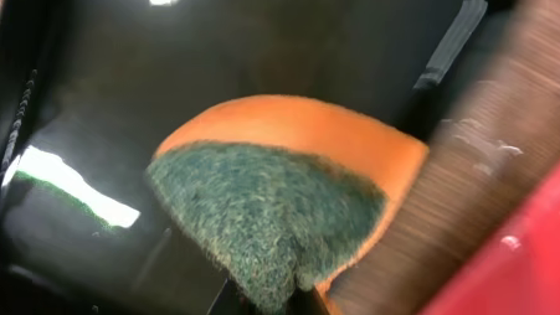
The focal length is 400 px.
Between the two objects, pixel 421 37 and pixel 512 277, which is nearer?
pixel 421 37

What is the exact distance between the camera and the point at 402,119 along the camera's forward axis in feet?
0.694

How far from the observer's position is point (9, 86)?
0.194 m

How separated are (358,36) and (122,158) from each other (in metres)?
0.141

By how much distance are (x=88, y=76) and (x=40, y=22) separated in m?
0.033

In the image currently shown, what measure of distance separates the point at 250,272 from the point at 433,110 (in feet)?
0.528

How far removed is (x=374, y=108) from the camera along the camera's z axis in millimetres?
209

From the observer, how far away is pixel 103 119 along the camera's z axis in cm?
21.5

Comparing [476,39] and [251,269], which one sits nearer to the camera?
[251,269]

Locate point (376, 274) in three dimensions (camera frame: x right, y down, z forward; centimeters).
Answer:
(5.8, 7.0, 24.3)

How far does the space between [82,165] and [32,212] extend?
46mm

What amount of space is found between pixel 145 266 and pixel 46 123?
3.92 inches

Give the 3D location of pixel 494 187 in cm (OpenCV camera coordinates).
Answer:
(11.8, 1.7, 22.2)

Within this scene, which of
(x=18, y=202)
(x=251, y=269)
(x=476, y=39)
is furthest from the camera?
(x=18, y=202)

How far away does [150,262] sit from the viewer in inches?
9.58

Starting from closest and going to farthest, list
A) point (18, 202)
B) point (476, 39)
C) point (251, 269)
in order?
point (251, 269), point (476, 39), point (18, 202)

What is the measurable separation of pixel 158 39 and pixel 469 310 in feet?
0.785

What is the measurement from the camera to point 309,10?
0.194 m

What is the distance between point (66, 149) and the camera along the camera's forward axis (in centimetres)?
22.1

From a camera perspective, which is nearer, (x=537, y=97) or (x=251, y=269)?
(x=251, y=269)

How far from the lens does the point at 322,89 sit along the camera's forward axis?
0.677ft

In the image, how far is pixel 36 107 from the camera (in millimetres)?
214

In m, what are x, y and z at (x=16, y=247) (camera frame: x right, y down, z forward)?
(-0.160, 0.055, 0.243)
